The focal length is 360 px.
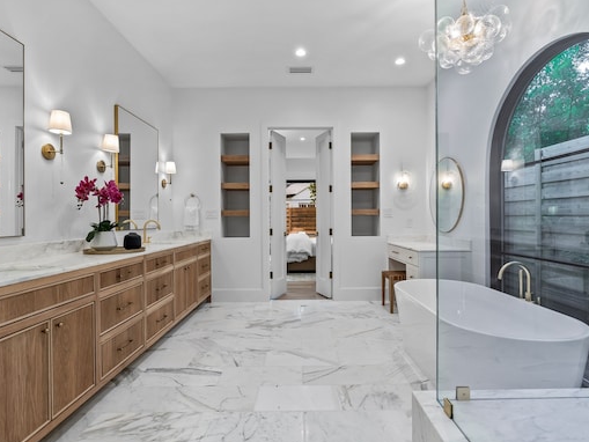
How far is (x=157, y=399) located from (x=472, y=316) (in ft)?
6.28

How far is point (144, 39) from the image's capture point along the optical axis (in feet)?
11.9

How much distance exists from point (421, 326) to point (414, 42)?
2.85m

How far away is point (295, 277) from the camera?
275 inches

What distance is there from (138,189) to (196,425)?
102 inches

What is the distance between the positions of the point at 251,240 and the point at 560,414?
163 inches

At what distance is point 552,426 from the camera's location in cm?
94

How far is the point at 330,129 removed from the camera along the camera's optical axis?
492cm

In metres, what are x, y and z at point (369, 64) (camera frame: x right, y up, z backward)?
(0.88, 1.82, -4.16)

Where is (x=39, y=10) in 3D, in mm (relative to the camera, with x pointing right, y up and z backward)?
(-1718, 1417, -2454)

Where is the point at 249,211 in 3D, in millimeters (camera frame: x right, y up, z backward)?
(-626, 135, -4970)

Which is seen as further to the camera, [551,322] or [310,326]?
[310,326]

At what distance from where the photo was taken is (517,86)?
1.21 m

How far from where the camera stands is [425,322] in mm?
2399

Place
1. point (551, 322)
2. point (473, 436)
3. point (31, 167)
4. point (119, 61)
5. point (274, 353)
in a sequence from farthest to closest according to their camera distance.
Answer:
1. point (119, 61)
2. point (274, 353)
3. point (31, 167)
4. point (551, 322)
5. point (473, 436)

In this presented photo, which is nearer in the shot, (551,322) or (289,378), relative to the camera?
(551,322)

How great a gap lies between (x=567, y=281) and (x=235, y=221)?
439 cm

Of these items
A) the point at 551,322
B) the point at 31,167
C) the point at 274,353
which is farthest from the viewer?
the point at 274,353

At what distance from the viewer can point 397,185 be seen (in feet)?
16.1

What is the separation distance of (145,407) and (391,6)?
349cm

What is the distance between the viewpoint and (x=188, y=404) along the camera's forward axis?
6.99ft

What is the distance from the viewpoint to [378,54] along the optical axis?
3.92 metres

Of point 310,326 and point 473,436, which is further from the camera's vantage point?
point 310,326
